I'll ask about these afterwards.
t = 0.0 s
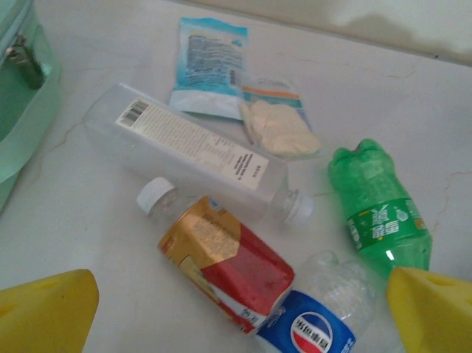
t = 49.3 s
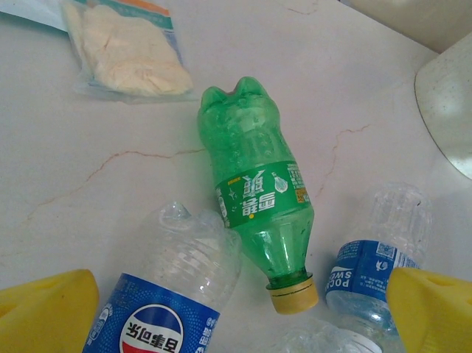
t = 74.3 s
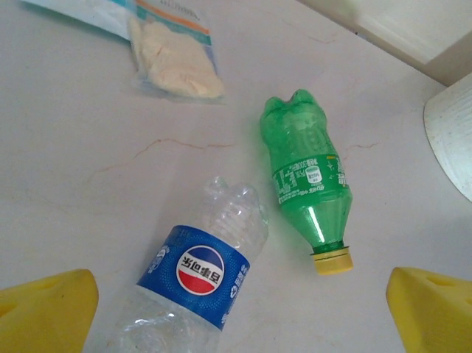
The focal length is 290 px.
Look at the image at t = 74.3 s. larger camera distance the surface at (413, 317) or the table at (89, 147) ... the table at (89, 147)
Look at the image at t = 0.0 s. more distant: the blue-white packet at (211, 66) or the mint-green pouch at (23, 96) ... the blue-white packet
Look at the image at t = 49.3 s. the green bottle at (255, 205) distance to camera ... 176 mm
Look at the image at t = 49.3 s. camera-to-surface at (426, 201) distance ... 253 mm
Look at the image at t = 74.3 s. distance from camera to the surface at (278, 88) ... 334 mm
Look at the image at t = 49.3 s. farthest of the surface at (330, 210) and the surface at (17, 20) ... the surface at (330, 210)
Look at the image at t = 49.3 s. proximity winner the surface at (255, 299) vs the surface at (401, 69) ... the surface at (255, 299)
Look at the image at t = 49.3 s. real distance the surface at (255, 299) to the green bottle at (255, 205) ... 81 mm
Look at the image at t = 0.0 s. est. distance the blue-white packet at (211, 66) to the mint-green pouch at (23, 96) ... 193 mm
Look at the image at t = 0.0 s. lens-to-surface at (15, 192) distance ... 243 mm
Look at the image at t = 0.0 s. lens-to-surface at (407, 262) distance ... 235 mm
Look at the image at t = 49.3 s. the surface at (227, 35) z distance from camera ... 290 mm
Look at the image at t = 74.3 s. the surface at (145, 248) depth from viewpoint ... 202 mm
